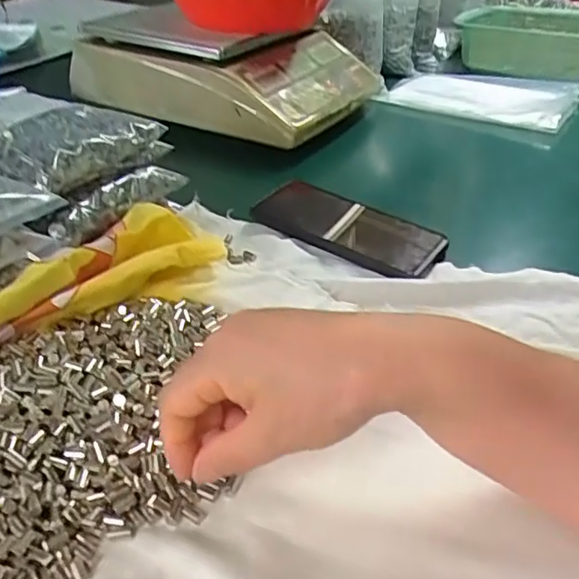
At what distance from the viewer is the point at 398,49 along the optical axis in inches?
36.78

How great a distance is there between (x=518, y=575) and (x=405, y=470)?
0.068 m

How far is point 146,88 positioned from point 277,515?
0.545 m

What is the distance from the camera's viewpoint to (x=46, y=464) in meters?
0.290

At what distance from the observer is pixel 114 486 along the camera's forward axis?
0.954ft

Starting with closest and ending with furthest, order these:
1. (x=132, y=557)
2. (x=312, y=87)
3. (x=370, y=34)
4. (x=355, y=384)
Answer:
(x=355, y=384)
(x=132, y=557)
(x=312, y=87)
(x=370, y=34)

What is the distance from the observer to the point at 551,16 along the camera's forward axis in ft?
3.318

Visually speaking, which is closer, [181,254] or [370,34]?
[181,254]

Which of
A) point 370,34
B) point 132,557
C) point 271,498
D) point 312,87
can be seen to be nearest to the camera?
point 132,557

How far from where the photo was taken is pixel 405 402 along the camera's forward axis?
24.4cm

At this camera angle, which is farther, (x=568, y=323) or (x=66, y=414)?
(x=568, y=323)

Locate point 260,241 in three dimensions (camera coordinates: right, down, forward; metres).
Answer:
(-0.024, -0.041, 0.506)

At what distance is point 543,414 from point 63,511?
0.718ft

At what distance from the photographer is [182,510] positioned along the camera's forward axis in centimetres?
29.1

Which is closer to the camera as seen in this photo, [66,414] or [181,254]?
[66,414]

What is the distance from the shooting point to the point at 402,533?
28.3 centimetres

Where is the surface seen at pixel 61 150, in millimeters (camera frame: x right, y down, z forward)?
(-158, -96, 414)

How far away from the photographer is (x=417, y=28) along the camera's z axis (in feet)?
3.214

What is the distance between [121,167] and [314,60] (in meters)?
0.374

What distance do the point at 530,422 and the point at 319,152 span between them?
0.527m

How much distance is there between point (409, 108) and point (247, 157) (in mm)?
269

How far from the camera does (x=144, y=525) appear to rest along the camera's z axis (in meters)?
0.283

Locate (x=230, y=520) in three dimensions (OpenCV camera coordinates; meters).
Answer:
(-0.028, 0.112, 0.288)
